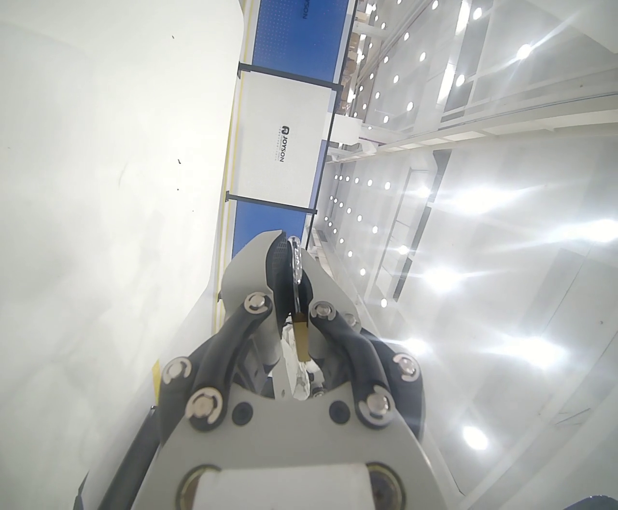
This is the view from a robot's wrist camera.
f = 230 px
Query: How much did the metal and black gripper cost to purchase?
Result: The purchase price of the gripper cannot be determined from the photo.
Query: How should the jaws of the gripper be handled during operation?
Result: Hands should be kept clear of the jaws and their moving linkages to avoid being pinched.
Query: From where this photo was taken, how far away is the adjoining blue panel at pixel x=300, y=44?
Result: Approx. 2.32 m
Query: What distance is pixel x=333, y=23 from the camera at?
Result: Approx. 2.25 m
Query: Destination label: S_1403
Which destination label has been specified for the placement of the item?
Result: The specified destination label is S_1403.
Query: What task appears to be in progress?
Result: The gripper appears to be holding or manipulating something between its jaws, although the exact task is unclear.
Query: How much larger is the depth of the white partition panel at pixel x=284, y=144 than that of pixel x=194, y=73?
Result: Approx. 2.44 m
